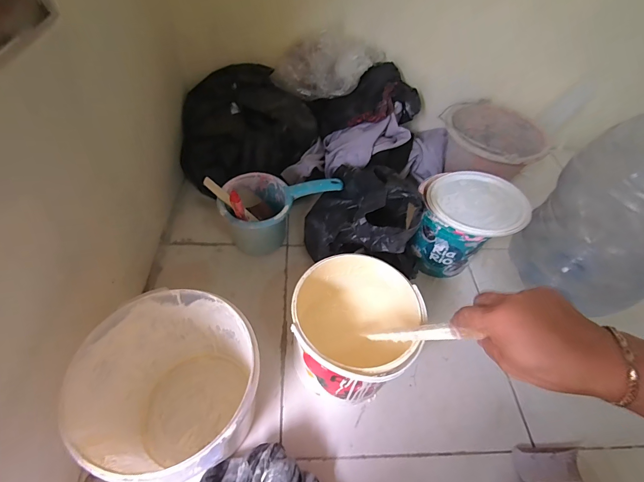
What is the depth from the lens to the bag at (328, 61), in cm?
77.4
